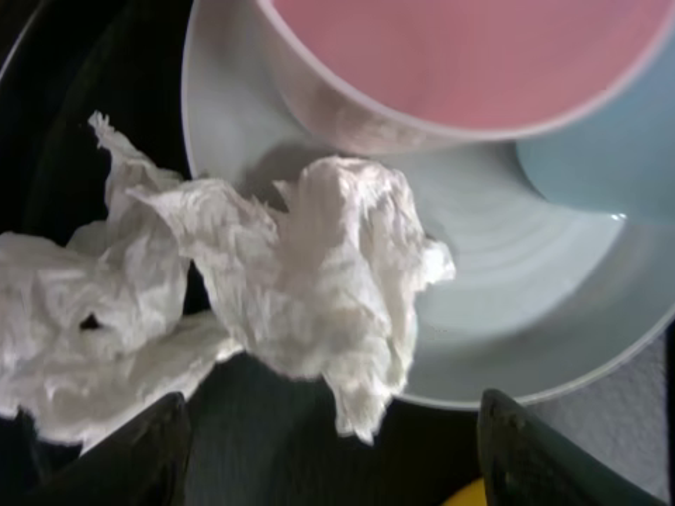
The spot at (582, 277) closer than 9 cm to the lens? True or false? False
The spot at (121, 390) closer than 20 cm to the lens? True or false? True
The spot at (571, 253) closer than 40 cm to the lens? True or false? True
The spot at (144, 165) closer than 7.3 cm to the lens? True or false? False
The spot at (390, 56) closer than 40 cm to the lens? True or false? True
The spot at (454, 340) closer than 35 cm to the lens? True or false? True
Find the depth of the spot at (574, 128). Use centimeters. Close to 12.3 cm.
